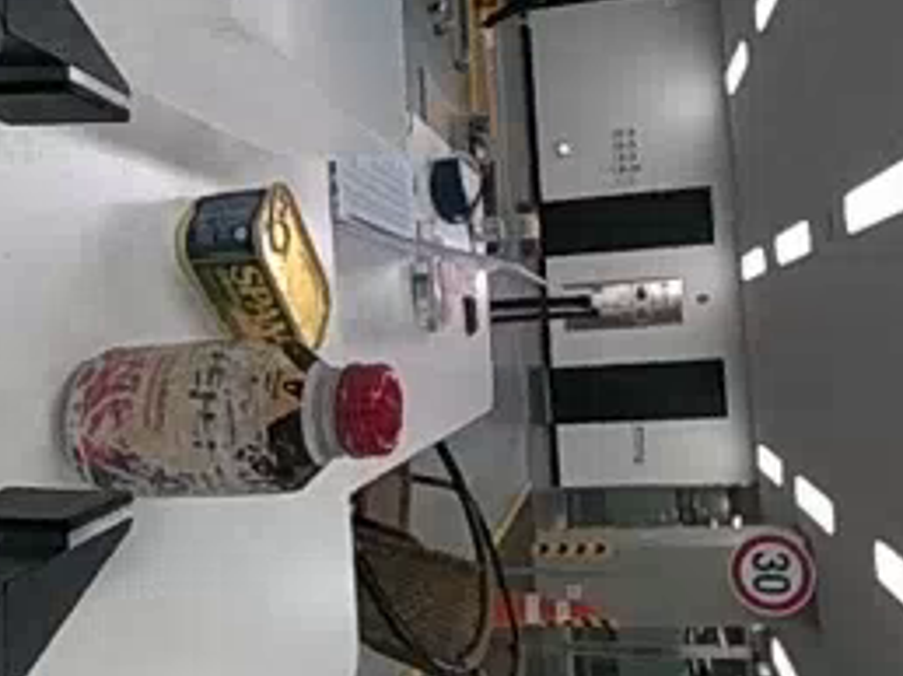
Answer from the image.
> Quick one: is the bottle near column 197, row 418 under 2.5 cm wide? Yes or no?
no
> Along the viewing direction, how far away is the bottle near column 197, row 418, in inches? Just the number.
11.4
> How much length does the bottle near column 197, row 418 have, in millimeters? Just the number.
134
